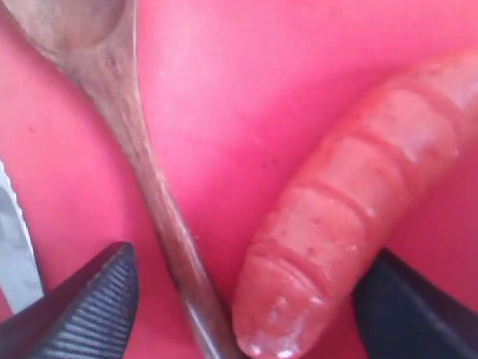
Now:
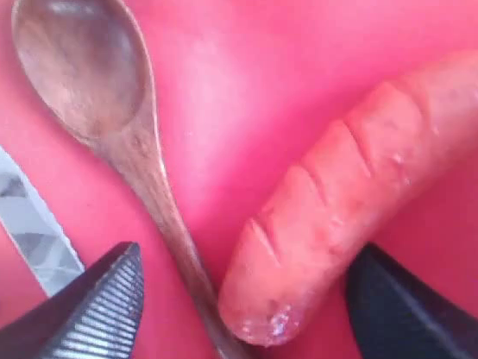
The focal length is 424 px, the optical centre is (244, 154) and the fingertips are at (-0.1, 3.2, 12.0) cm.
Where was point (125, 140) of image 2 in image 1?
[97, 58]
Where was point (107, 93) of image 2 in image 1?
[80, 5]
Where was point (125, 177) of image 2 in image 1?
[94, 100]
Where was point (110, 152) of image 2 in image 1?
[79, 71]
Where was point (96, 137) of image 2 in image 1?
[63, 52]
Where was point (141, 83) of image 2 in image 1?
out of view
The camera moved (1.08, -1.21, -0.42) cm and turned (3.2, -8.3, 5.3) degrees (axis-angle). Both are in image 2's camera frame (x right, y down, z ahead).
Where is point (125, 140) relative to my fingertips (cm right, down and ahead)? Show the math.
Match in image 1: (97, 58)
Lens distortion: small
Corrected for the turn = (97, 58) rotated by (-3.2, 8.3, -5.3) degrees = (157, 96)
Disparity in y = 96 − 140 = -44 px
Pixels from centre = 96 − 154 = -58 px
Depth = (focal length × move down − pixels from centre × move ahead) / disparity = (424 × (-1.21) − (-58) × (-0.42)) / (-44) = (-513.04 − 24.36) / (-44) = -537.4 / (-44) = 12.2 cm
Right of the camera = (x − centre x) × depth / focal length = (125 − 244) × 12.2 / 424 = -3.4 cm
Down from the camera = (y − centre y) × depth / focal length = (140 − 154) × 12.2 / 424 = -0.4 cm
From the fingertips = (right, down, depth) − fingertips = (-3.4, -0.4, 12.2) − (-0.1, 3.2, 12.0) = (-3.3, -3.6, 0.2) cm
Between the fingers? no
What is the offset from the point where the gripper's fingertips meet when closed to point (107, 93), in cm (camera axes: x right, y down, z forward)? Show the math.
Match in image 1: (80, 5)
Lens distortion: small
Corrected for the turn = (80, 5) rotated by (-3.2, 8.3, -5.3) degrees = (138, 49)
Disparity in y = 49 − 93 = -44 px
Pixels from centre = 49 − 154 = -105 px
Depth = (focal length × move down − pixels from centre × move ahead) / disparity = (424 × (-1.21) − (-105) × (-0.42)) / (-44) = (-513.04 − 44.1) / (-44) = -557.14 / (-44) = 12.7 cm
Right of the camera = (x − centre x) × depth / focal length = (107 − 244) × 12.7 / 424 = -4.1 cm
Down from the camera = (y − centre y) × depth / focal length = (93 − 154) × 12.7 / 424 = -1.8 cm
From the fingertips = (right, down, depth) − fingertips = (-4.1, -1.8, 12.7) − (-0.1, 3.2, 12.0) = (-4.0, -5.0, 0.7) cm
Between the fingers? no
